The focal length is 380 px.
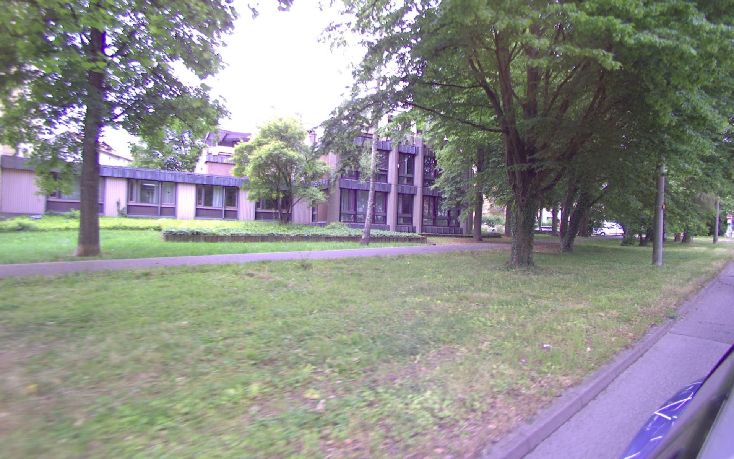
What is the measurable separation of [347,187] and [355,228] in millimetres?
2967

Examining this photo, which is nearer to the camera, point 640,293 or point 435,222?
point 640,293

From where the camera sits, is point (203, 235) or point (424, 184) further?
point (424, 184)

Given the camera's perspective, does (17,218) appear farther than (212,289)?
Yes

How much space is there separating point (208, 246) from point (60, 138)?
6504 mm

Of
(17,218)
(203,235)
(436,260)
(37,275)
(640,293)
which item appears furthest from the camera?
(17,218)

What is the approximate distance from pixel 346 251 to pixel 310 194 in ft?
35.4

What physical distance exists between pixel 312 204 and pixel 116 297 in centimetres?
2106

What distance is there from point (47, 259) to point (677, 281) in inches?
691

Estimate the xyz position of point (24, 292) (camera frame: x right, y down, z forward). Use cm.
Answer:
(-618, 119, 695)

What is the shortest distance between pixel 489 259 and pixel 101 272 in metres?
13.2

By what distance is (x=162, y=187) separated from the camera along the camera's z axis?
2710 centimetres

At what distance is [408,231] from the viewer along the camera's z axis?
1127 inches

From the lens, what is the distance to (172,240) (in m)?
18.4

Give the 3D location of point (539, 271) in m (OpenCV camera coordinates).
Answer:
(5.42, 1.37, 11.55)

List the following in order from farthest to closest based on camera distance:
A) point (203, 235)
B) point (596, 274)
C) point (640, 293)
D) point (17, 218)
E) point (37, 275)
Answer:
point (17, 218) → point (203, 235) → point (596, 274) → point (37, 275) → point (640, 293)

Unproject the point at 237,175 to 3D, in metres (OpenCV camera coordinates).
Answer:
(-8.56, -3.30, 26.19)

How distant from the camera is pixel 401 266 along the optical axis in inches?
494

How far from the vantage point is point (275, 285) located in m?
8.30

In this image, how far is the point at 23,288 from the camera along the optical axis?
24.5 ft

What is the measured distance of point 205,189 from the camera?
33064 millimetres

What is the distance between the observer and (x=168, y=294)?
23.1 feet

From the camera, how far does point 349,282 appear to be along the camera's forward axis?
30.1 ft
